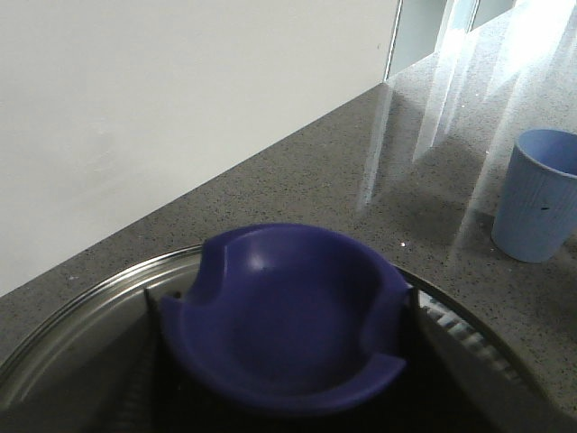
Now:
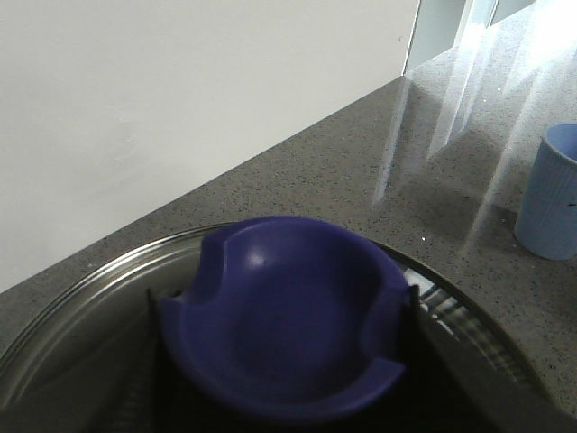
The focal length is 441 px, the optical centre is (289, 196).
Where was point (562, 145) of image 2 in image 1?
[533, 150]
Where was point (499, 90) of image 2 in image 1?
[477, 96]
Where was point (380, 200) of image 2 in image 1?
[360, 207]
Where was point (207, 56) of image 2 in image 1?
[187, 67]
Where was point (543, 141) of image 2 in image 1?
[515, 146]
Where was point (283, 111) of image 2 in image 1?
[265, 119]
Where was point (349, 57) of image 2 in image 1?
[329, 65]
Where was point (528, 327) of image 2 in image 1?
[505, 329]
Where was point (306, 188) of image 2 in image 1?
[288, 196]
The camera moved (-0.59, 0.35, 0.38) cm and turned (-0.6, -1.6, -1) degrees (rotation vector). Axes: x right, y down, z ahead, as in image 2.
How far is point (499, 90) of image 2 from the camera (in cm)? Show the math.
Match in image 1: (477, 96)
Lens distortion: small
Corrected for the turn = (477, 96) rotated by (0.6, 1.6, 1) degrees = (494, 93)
Shift in x = 494 − 499 = -5 px, too small to triangulate
Depth ≈ 66.7 cm
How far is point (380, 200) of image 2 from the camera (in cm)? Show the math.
Match in image 1: (360, 207)
Lens distortion: small
Corrected for the turn = (360, 207) rotated by (0.6, 1.6, 1) degrees = (373, 204)
Shift in x = 373 − 380 = -7 px, too small to triangulate
Depth ≈ 44.9 cm
